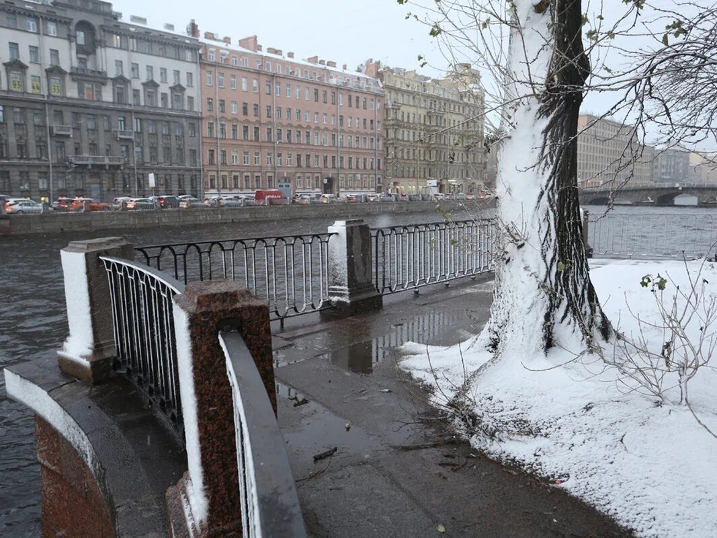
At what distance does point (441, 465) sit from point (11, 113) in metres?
66.3

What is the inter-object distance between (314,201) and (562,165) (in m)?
58.7

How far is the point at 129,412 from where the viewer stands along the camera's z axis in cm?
394

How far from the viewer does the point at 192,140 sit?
6980 centimetres

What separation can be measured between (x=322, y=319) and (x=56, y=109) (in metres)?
63.8

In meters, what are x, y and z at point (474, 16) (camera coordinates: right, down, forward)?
(0.95, -2.06, 4.47)

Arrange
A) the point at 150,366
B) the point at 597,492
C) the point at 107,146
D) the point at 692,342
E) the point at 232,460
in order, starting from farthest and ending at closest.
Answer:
the point at 107,146
the point at 692,342
the point at 150,366
the point at 597,492
the point at 232,460

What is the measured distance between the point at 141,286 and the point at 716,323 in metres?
5.69

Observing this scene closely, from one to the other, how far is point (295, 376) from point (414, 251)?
15.7ft

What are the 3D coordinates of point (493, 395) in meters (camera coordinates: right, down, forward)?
(0.99, 0.92, 4.00)

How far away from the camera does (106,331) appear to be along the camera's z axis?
4.55 meters

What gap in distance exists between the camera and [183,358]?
232 centimetres

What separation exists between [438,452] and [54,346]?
383 inches

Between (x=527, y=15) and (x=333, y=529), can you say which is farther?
(x=527, y=15)

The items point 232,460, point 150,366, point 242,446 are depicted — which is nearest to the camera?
point 242,446

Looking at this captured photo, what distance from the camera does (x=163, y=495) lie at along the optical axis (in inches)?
117

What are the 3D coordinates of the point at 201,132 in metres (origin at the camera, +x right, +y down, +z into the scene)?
(-20.57, -17.87, 70.87)

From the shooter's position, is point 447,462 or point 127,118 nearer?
point 447,462

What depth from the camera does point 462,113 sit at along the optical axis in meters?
5.81

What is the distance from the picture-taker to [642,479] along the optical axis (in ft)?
9.79

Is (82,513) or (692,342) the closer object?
(82,513)

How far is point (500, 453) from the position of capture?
3.49m

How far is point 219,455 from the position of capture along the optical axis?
232 centimetres
